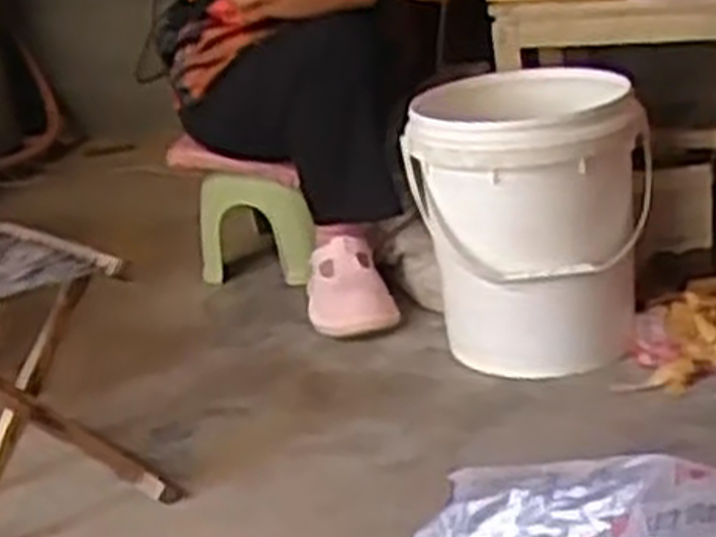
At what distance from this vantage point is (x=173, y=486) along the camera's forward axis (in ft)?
4.600

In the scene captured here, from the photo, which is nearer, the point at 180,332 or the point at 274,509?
the point at 274,509

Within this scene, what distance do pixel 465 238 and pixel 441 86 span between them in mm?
290

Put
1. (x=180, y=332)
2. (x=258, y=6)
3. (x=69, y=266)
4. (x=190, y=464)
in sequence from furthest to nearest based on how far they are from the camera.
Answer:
(x=180, y=332), (x=258, y=6), (x=190, y=464), (x=69, y=266)

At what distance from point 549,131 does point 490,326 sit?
271mm

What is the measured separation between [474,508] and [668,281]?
0.705 m

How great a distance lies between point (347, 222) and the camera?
1760mm

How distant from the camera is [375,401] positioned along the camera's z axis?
1543 mm

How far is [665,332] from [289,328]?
54.9 cm

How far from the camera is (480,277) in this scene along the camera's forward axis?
1497 mm

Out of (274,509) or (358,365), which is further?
(358,365)

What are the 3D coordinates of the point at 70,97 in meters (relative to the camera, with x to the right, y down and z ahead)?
(-0.706, -0.421, 2.876)

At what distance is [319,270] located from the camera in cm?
181.2

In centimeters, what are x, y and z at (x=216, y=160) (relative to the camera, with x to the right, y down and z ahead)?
(-21.9, -16.7, 183.9)

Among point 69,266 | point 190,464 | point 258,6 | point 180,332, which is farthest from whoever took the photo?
point 180,332

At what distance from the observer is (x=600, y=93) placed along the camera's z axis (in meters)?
1.672

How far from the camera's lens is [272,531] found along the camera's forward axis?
130.2 centimetres

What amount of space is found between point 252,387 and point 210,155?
388 mm

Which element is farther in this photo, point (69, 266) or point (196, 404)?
point (196, 404)

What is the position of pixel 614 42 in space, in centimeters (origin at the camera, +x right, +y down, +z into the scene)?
(34.1, -30.2, 160.6)

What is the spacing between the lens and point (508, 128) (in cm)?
142.3

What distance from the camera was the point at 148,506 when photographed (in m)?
1.344

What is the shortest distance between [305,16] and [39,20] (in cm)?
137.4
